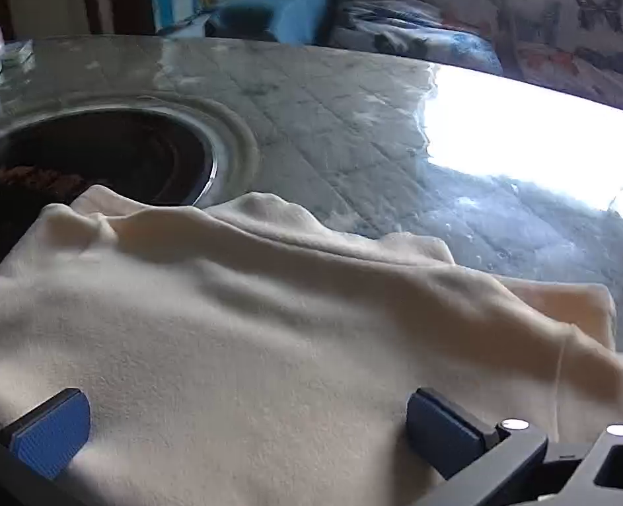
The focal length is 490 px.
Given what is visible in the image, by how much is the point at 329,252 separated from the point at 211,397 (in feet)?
0.273

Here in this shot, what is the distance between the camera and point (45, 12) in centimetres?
215.9

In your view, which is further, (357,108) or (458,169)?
(357,108)

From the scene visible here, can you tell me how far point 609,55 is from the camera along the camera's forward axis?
1.466m

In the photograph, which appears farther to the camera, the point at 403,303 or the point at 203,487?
the point at 403,303

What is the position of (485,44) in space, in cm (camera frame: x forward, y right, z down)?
(158.1, 64.4, -74.7)

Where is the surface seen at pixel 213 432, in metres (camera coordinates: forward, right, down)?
(0.152, -0.031, 0.059)

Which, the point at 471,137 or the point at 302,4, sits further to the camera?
the point at 302,4

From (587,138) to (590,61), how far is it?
4.755 ft

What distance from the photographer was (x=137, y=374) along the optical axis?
16.6cm

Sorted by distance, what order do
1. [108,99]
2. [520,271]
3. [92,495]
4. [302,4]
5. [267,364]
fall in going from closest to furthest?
[92,495]
[267,364]
[520,271]
[108,99]
[302,4]

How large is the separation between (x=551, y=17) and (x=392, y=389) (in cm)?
183.1

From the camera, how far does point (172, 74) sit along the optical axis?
492mm

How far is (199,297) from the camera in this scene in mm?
200

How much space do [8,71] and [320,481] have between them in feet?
2.156

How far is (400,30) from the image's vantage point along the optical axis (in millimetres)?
1545

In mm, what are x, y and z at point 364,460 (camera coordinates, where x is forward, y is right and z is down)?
(148, 18, 66)

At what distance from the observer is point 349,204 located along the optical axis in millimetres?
290

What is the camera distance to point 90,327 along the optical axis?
17.9 centimetres

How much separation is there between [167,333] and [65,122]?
311 mm

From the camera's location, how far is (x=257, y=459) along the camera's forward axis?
146 mm

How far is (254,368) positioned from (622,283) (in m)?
0.220

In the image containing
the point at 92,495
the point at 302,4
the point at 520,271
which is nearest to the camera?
the point at 92,495
